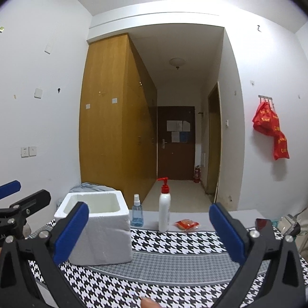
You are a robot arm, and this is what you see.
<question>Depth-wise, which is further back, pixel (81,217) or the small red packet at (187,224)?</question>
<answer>The small red packet at (187,224)</answer>
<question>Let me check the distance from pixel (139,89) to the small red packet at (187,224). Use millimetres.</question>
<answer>Around 2135 millimetres</answer>
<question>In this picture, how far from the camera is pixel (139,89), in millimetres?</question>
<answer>Around 2148 millimetres</answer>
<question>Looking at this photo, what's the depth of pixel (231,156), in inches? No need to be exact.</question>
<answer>Around 64 inches</answer>
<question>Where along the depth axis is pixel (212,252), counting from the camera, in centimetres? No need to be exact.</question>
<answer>Around 34 centimetres</answer>
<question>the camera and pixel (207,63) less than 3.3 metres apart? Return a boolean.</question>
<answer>True</answer>
